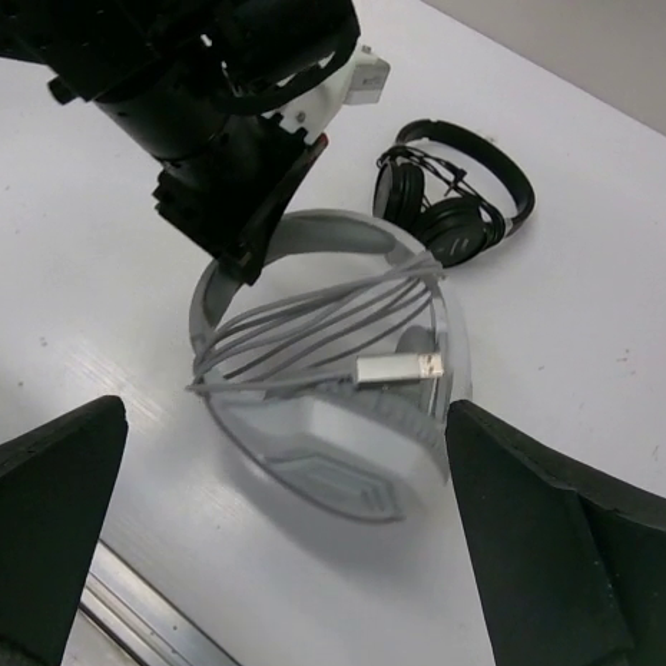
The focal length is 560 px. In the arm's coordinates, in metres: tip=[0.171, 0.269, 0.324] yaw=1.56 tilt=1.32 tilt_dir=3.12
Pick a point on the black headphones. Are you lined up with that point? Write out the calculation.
Black headphones: at (461, 225)
Where the gripper would land if lowered straight down: (284, 540)
Offset right in the picture ≈ 0.150 m
Offset up in the picture ≈ 0.256 m
Picture right, in the arm's axes = (cos(yaw), sin(yaw)) = (cos(1.56), sin(1.56)) = (0.011, 1.000)
Picture up, in the arm's axes = (-sin(yaw), cos(yaw)) = (-1.000, 0.011)
Move = offset right × picture right + offset up × picture up = 0.150 × (0.011, 1.000) + 0.256 × (-1.000, 0.011) = (-0.254, 0.153) m
New position = tip + move = (0.171, 0.269) + (-0.254, 0.153) = (-0.083, 0.422) m
Distance to move = √((-0.254)² + 0.153²) = 0.297 m
Lined up (within 0.02 m)? 0.297 ≥ 0.02, so no
